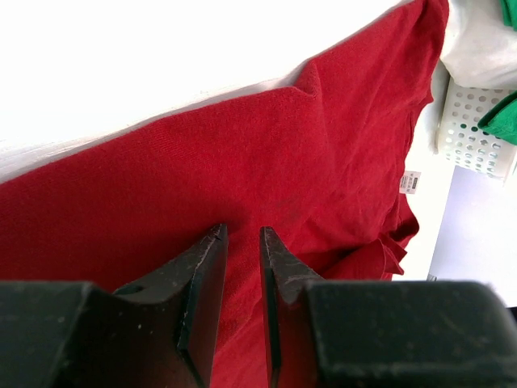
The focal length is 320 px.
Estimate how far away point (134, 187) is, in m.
0.11
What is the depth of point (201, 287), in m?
0.10
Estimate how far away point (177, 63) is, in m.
0.11
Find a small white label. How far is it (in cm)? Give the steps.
Location: (409, 179)
Edges: (407, 193), (411, 171)
Span in pixels = sqrt((411 - 407)^2 + (193 - 171)^2) = 22 px
Actual span: about 2.6 cm
Distance from the camera = focal length * actual span / span in pixels = 320 * 2.6 / 22 = 37.8 cm
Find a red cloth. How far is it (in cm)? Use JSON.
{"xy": [302, 159], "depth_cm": 16.5}
